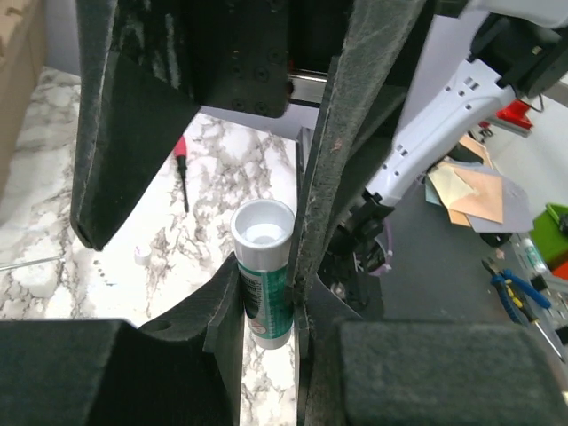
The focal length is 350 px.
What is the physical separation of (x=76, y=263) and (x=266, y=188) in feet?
1.048

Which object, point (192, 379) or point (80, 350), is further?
point (192, 379)

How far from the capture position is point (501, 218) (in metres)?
0.739

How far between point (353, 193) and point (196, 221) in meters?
0.439

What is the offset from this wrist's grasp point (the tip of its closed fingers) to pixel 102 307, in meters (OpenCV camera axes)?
(-0.209, 0.087, 0.254)

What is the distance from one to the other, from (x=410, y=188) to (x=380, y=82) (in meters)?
0.742

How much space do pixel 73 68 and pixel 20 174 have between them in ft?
0.931

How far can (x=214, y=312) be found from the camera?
85 mm

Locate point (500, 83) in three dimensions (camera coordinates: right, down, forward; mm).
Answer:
(235, -146, 377)

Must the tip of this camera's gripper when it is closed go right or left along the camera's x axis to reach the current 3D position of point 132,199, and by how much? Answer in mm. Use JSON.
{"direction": "left", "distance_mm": 42}

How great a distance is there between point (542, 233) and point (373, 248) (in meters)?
1.956

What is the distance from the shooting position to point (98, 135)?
91 mm

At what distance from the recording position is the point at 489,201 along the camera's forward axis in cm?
77.2

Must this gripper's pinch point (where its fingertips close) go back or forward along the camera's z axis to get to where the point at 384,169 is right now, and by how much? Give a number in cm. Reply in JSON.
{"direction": "forward", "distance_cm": 30.2}

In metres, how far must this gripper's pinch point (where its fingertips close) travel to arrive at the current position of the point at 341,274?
0.412

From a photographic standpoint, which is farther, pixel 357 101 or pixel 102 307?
pixel 102 307

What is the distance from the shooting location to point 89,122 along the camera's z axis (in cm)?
9.1

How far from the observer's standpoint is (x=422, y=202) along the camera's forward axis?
764 millimetres

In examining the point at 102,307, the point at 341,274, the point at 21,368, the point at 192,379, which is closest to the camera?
the point at 21,368

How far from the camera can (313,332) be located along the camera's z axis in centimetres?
7.0

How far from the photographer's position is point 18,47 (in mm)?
389

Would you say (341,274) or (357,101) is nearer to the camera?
(357,101)

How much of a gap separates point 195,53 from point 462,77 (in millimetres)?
372

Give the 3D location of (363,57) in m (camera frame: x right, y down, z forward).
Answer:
(0.019, -0.039, 0.084)

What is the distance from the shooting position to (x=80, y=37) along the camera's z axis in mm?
91

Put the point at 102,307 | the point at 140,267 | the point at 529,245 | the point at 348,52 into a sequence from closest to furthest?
the point at 348,52, the point at 102,307, the point at 140,267, the point at 529,245

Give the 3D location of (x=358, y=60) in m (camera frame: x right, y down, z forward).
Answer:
(0.017, -0.038, 0.084)
